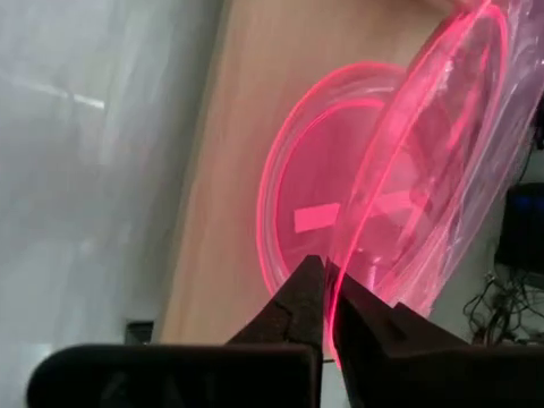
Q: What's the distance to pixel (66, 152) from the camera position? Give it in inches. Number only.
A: 6.7
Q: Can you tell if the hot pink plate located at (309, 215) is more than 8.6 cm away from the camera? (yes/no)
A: yes
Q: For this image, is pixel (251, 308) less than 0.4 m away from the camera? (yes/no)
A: yes
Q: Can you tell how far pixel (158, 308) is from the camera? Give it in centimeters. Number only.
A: 20.2
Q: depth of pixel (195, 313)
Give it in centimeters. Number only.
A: 16.6
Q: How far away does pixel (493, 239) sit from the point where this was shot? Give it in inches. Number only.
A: 79.1
